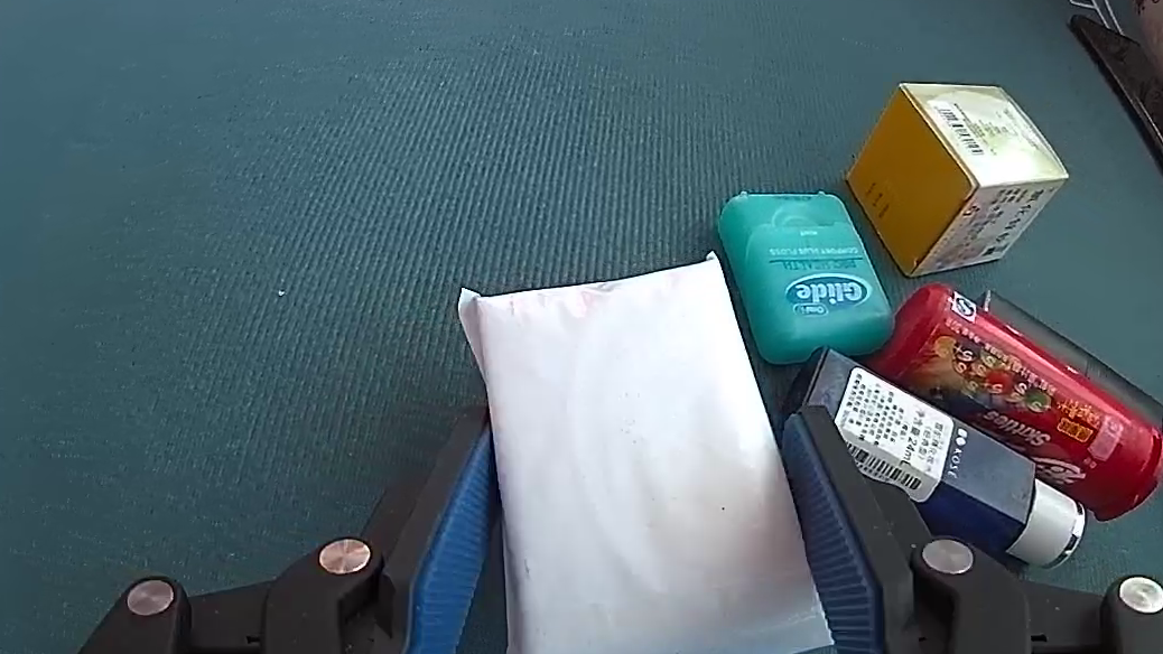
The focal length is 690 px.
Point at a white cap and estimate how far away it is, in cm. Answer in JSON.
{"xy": [1057, 517], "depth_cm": 14.1}
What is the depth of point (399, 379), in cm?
15.1
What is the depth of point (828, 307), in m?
0.172
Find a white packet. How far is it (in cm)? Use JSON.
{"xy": [647, 507], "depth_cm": 10.4}
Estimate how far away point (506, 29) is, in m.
0.242
